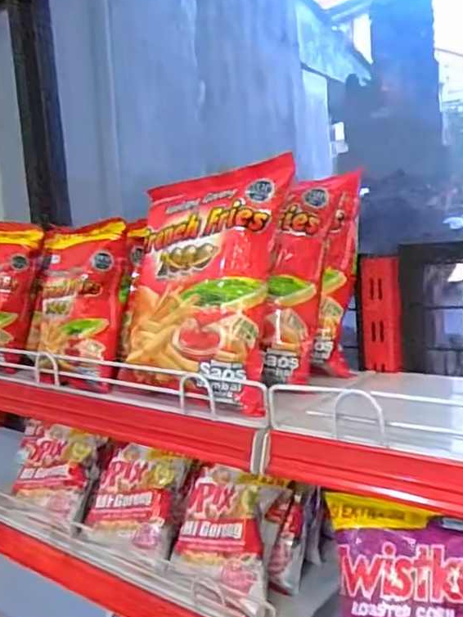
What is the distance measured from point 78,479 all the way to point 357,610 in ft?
1.355

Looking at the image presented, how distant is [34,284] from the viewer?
2.599ft

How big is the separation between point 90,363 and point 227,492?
203mm

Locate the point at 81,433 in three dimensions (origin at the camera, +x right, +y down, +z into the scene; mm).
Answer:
(-200, 165, 788)

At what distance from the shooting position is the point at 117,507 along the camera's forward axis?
0.710 metres

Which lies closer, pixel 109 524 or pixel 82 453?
pixel 109 524

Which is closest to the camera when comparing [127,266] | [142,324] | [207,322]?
[207,322]

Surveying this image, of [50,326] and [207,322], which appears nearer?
[207,322]

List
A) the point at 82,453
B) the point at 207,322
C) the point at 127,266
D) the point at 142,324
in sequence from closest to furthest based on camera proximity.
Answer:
1. the point at 207,322
2. the point at 142,324
3. the point at 127,266
4. the point at 82,453

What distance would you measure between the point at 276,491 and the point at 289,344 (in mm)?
148

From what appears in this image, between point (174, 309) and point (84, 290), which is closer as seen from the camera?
point (174, 309)

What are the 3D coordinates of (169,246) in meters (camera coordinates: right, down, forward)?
(-0.066, -0.066, 0.626)

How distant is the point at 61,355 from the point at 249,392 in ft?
0.835

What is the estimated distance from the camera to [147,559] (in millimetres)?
654

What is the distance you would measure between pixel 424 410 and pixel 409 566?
0.231 m

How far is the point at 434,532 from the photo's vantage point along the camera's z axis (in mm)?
484

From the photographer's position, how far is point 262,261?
0.581m

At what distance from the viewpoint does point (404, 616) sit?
474mm

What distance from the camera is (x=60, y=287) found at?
682mm

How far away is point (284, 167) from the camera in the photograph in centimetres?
57.5

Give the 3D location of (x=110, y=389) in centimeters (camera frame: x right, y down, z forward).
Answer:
(-13.4, 8.8, 65.2)

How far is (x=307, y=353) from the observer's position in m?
0.634

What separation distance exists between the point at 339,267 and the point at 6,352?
1.420 ft
